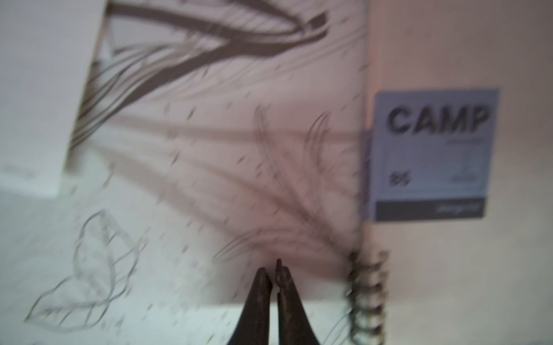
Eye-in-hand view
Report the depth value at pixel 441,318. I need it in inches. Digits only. 4.2
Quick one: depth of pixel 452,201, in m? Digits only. 0.097
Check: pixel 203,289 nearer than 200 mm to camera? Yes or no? Yes
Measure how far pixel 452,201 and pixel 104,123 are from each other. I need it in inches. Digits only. 6.7
